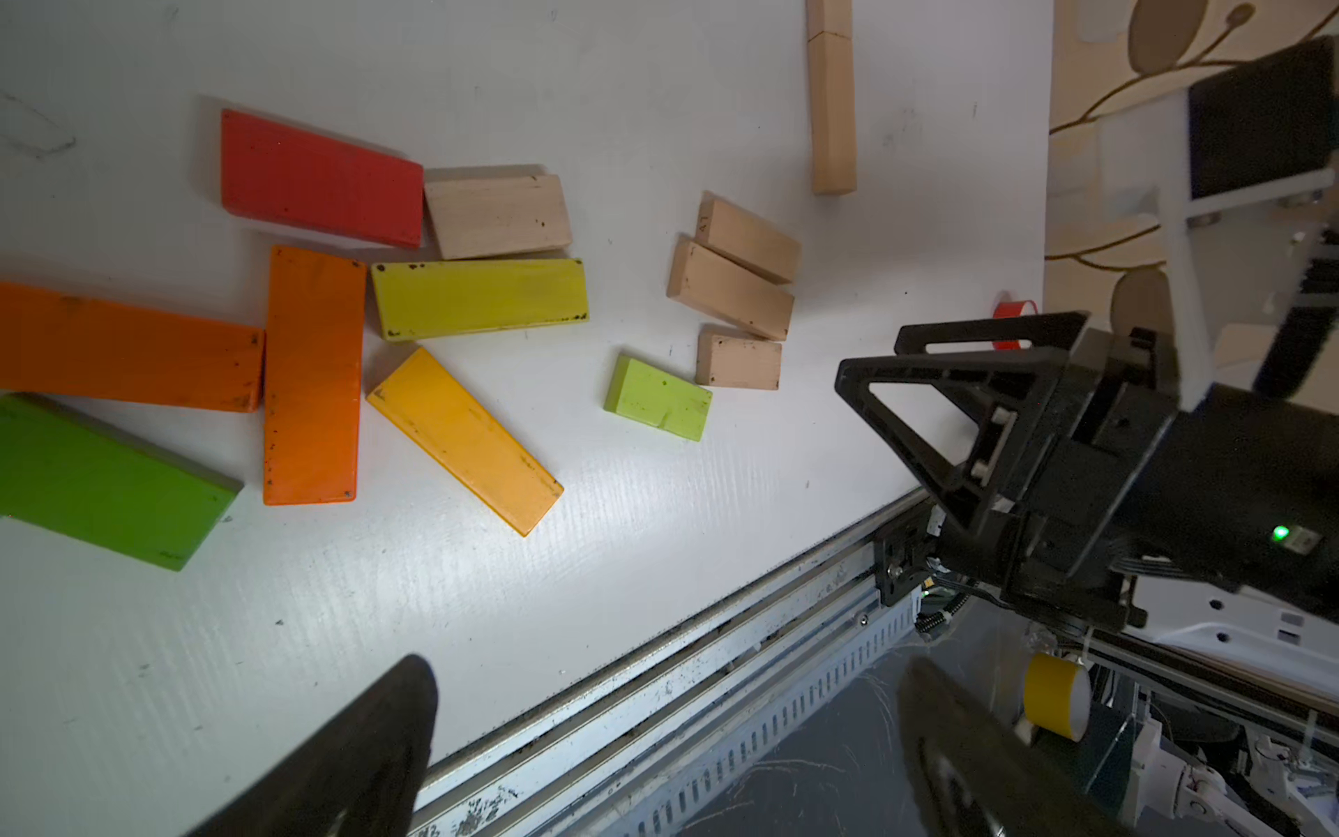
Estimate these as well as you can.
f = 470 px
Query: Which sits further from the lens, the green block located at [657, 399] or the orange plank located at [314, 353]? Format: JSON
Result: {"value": "green block"}
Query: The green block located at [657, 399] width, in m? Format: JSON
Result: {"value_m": 0.028}
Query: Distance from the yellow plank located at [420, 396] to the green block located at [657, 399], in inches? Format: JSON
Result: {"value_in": 4.6}
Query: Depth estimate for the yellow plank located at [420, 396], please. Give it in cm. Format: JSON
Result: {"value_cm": 19.4}
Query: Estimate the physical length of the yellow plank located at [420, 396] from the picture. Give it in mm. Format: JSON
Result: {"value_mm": 87}
